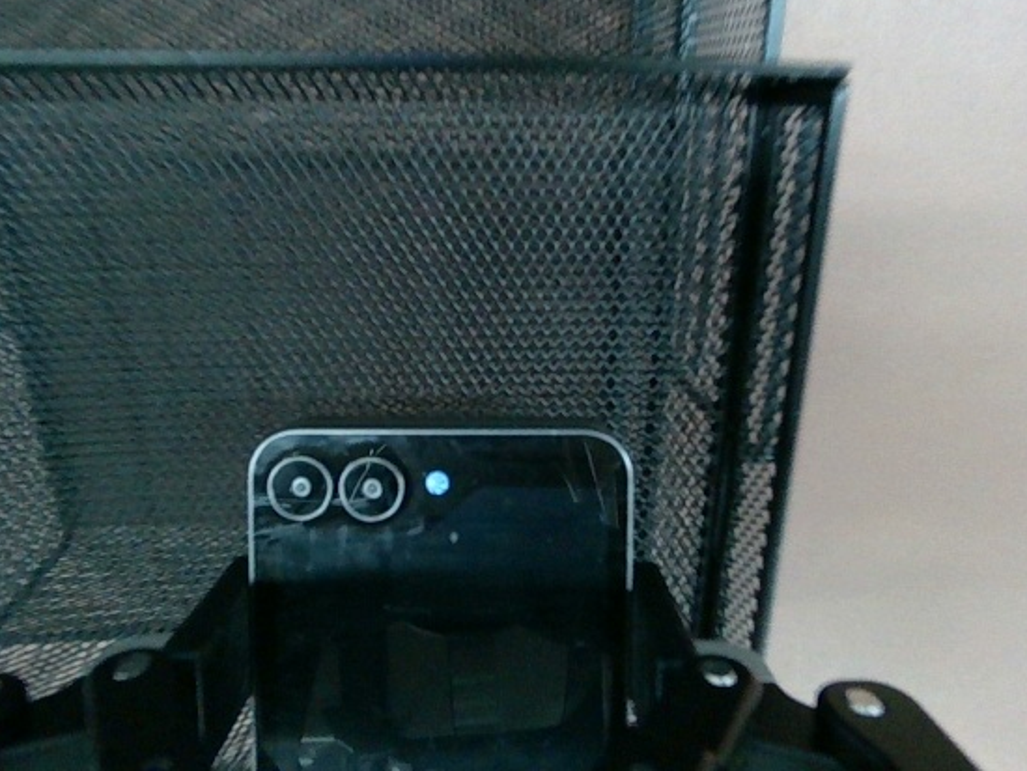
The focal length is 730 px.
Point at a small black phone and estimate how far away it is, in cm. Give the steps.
Pixel: (443, 570)
Edges: (253, 599), (626, 599)
Apparent size = 626 - 253 = 373 px
Physical size ~ 7.2 cm
Depth = focal length * physical size / apparent size = 730 * 7.2 / 373 = 14.1 cm
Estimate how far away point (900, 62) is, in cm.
27.7
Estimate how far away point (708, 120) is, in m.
0.152
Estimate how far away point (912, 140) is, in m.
0.286
